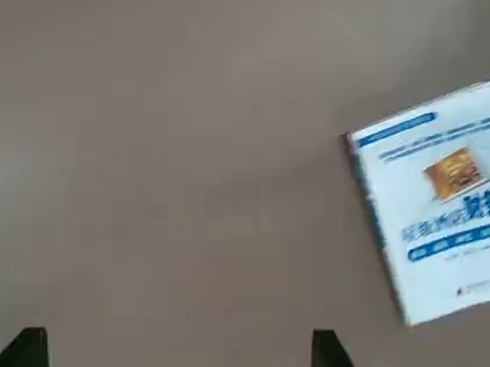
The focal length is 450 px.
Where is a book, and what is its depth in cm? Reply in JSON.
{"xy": [457, 203], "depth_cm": 49.4}
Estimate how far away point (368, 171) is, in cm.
48.7
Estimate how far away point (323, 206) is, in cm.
50.4
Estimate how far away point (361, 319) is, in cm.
52.6
